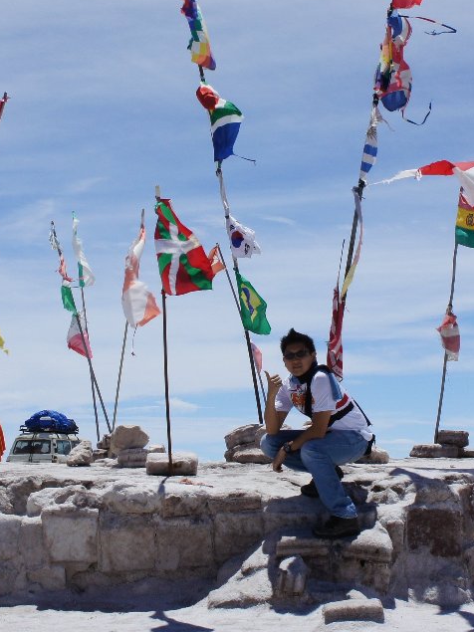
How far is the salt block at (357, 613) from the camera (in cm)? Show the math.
Edges: (321, 611), (384, 610)
Real span ≈ 36.9 cm
Apparent span = √((384 - 321)² + (611 - 610)²) = 63 px
Focal length ≈ 1070 px
Distance = focal length × real span / apparent span = 1070 × 36.9 / 63 = 626.7 cm
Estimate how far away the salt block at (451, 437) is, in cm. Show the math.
Edges: (436, 438), (469, 439)
Real span ≈ 32.2 cm
Apparent span = √((469 - 436)² + (439 - 438)²) = 33 px
Distance = focal length × real span / apparent span = 1070 × 32.2 / 33 = 1044.1 cm
